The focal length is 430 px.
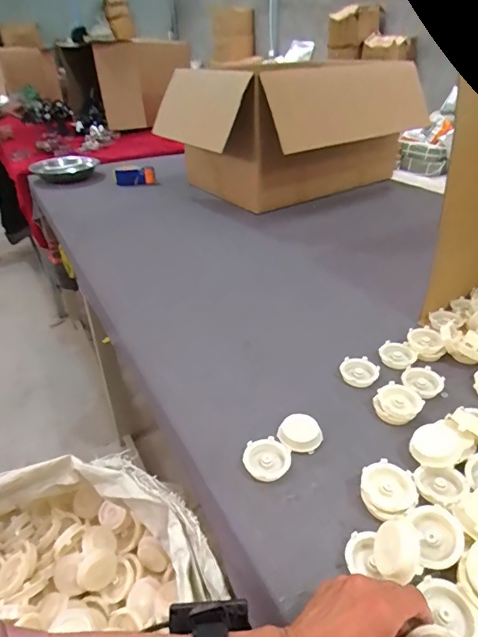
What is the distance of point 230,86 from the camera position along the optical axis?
146.6cm

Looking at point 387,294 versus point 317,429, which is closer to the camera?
point 317,429

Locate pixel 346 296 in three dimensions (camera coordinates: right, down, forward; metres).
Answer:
(0.335, -0.067, 1.332)

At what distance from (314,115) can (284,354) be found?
729mm

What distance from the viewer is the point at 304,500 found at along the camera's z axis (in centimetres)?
50.7

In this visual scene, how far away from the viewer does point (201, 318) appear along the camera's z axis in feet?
4.733

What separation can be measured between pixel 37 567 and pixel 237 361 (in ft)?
2.919

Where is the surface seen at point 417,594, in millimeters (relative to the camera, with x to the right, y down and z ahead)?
(151, 233, 360)

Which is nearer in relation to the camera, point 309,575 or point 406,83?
point 309,575

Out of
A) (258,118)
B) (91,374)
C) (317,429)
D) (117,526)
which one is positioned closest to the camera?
(317,429)

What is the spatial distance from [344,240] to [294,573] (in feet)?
3.176

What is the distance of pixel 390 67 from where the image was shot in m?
1.189

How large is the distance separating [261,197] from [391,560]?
3.629 feet

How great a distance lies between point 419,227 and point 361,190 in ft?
1.103

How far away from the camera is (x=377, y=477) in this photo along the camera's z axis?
1.629 ft

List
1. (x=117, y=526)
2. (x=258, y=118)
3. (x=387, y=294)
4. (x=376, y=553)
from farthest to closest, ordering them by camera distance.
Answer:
(x=387, y=294), (x=258, y=118), (x=117, y=526), (x=376, y=553)

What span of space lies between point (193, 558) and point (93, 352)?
4.813 feet

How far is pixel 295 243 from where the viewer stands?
1238 millimetres

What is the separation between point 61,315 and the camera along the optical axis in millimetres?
2146

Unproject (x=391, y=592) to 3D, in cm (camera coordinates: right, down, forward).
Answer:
(12.2, 22.0, 34.1)

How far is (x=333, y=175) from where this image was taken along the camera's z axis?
134.4cm

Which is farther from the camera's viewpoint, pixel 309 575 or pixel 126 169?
pixel 126 169

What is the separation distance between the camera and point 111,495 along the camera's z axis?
60.8 centimetres
